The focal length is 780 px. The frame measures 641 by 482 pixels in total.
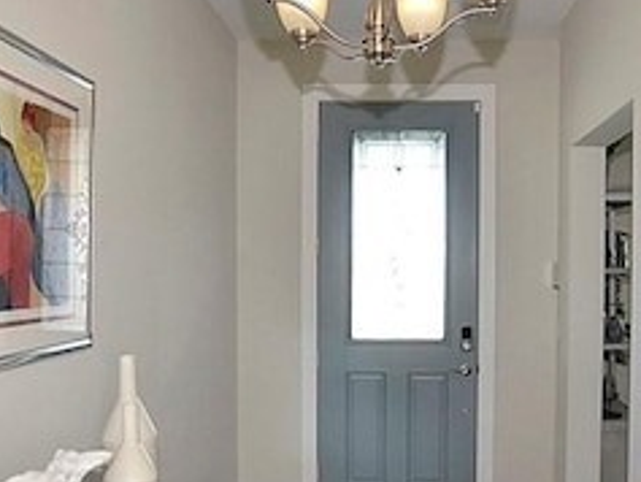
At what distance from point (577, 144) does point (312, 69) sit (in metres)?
1.45

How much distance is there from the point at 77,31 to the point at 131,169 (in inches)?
20.3

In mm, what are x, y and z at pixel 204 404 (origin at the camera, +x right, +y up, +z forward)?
(-502, -729, 3448)

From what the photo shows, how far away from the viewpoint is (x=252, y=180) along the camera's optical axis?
420 cm

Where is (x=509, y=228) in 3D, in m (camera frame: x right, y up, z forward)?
(1.00, 0.06, 4.01)

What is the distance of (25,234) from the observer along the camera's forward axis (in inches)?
72.4

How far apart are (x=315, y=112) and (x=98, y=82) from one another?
196 cm

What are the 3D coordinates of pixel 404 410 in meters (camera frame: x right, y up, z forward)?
(0.45, -0.90, 4.06)

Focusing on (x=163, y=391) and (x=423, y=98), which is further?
(x=423, y=98)

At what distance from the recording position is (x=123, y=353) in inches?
96.8

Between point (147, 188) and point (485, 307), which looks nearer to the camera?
point (147, 188)

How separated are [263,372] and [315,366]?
279 millimetres

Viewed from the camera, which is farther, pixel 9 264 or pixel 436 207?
pixel 436 207

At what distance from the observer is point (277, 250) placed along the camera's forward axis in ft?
13.7

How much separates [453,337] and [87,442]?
7.50 feet

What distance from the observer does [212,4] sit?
3589 mm

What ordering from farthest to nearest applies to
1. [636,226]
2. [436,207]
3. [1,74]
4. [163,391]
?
[436,207] → [163,391] → [636,226] → [1,74]

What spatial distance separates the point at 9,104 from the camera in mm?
1776

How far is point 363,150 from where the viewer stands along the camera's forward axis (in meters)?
4.15

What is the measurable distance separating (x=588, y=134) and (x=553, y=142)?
2.37ft

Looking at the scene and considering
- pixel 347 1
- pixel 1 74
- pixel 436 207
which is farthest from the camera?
pixel 436 207

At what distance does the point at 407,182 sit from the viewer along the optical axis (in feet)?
13.5

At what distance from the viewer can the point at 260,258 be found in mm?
4179
